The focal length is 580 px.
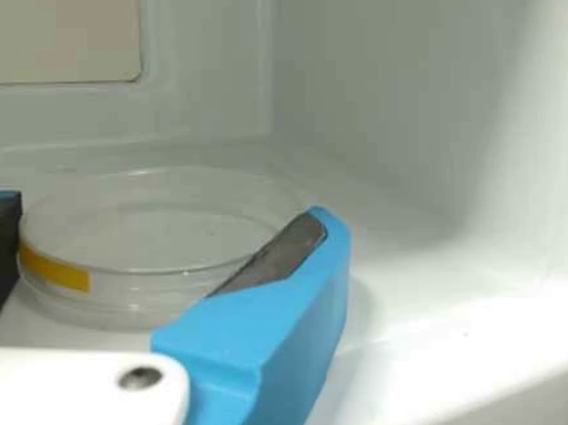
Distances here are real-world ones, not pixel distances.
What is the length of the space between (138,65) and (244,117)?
73 millimetres

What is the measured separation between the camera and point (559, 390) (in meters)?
0.164

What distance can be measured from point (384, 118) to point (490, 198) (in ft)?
0.254

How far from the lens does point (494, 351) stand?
0.164m

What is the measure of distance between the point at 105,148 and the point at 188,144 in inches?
1.94

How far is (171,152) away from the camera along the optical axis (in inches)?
14.03

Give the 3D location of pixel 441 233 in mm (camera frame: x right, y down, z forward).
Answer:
(65, 9, 239)

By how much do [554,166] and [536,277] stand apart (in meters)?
0.039

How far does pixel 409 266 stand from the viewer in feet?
0.702

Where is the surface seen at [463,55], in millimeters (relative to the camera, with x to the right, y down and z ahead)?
(71, -62, 224)

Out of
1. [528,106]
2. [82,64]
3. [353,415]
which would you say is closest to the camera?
[353,415]

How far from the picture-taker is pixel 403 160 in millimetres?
270

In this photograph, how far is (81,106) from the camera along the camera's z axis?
0.346m

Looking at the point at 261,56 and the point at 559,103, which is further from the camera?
the point at 261,56

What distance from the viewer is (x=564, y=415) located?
17.0cm

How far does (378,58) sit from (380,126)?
3.3 centimetres

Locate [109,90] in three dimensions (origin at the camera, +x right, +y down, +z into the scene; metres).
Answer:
(-0.102, -0.072, 0.347)

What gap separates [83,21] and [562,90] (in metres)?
0.255

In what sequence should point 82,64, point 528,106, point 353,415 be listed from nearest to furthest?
1. point 353,415
2. point 528,106
3. point 82,64

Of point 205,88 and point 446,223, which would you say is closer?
point 446,223

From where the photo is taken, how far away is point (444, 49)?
0.233 metres

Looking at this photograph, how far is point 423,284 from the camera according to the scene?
0.660ft

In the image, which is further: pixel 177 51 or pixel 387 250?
pixel 177 51
